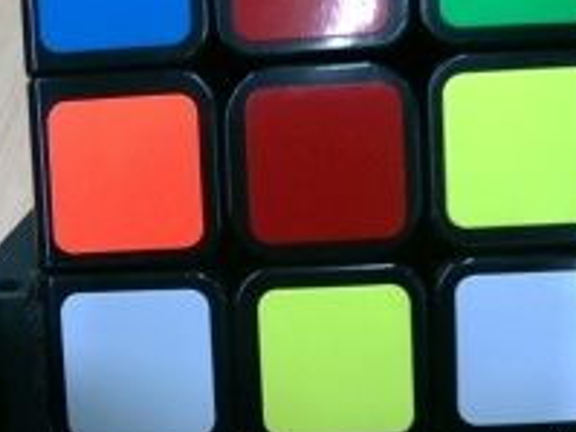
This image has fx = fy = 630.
> Distance of the cube near (325,169) from the lens?
0.070 meters
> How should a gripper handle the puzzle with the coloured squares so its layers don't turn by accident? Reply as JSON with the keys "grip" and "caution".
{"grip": "hold it firmly but gently across two opposite faces", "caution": "avoid pushing sideways on a single layer, as it may rotate"}
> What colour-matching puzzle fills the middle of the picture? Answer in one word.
Cube
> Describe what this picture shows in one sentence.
It is a close-up of a scrambled puzzle cube with a black frame and blue, red, green, orange, yellow-green and pale bluish-white stickers.
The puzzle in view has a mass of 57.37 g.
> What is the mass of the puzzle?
The puzzle has a mass of 57.37 g.
